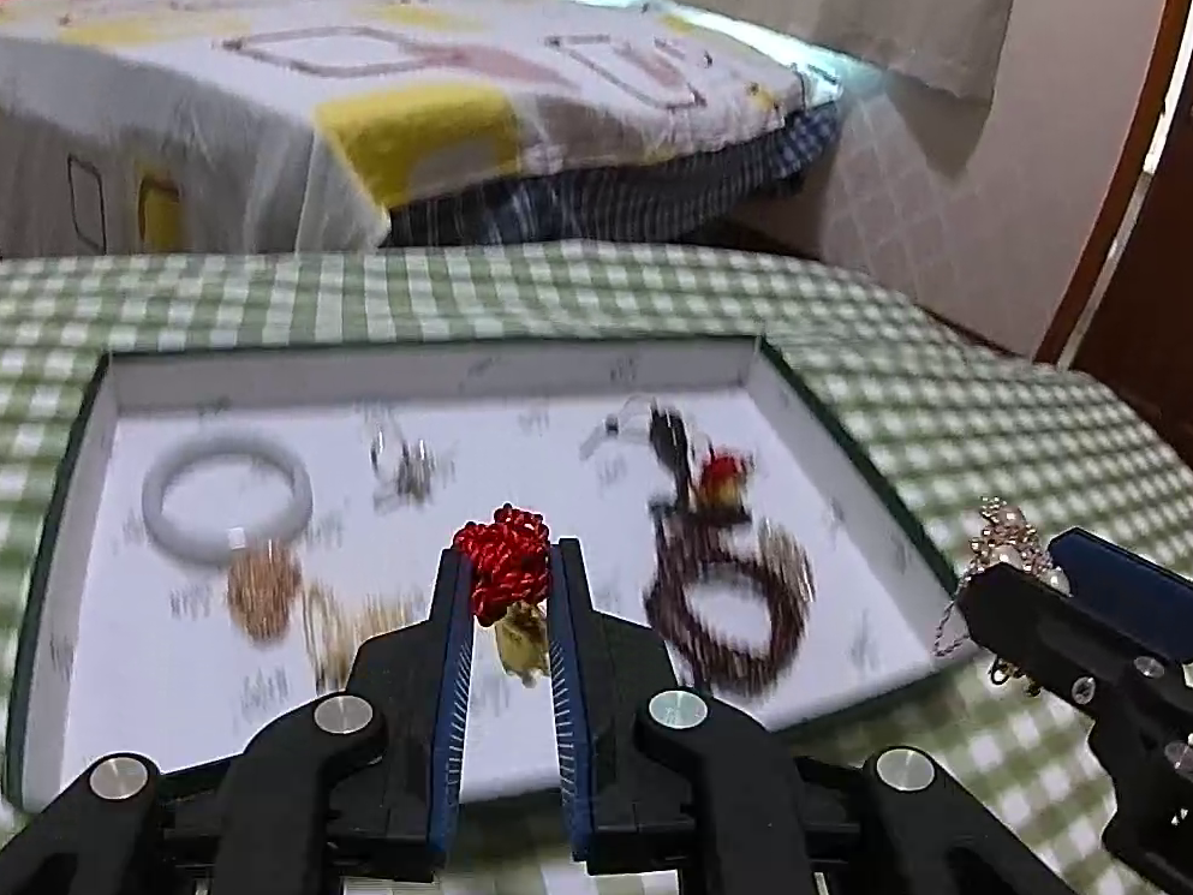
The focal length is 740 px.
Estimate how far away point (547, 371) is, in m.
0.359
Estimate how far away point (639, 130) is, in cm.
85.3
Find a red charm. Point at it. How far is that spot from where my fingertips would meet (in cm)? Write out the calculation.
Where the fingertips would meet: pixel (511, 579), depth ≈ 13.1 cm
Red charm: pixel (505, 550), depth ≈ 12.4 cm
Forward = object depth - fingertip depth = 12.4 - 13.1 = -0.7 cm
Right of the fingertips ≈ -0.1 cm
Down from the fingertips ≈ -0.7 cm
Straight-line distance = sqrt(forward^2 + right^2 + down^2) = sqrt((-0.7)^2 + (-0.1)^2 + (-0.7)^2) = 1.0 cm
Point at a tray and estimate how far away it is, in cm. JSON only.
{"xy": [131, 654], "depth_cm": 21.3}
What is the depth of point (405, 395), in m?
0.343
